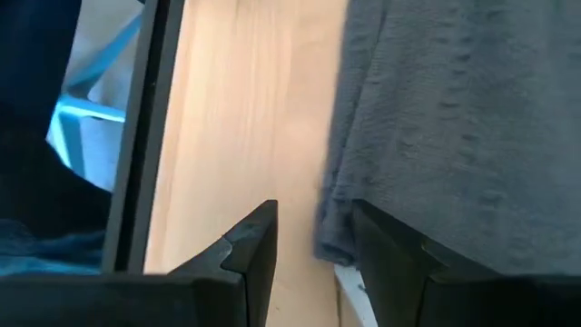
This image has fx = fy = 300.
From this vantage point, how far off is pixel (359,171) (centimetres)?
11.9 cm

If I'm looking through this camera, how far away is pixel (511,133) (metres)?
0.112 m

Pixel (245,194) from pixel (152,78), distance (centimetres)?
7.0 cm

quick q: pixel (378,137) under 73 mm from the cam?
no

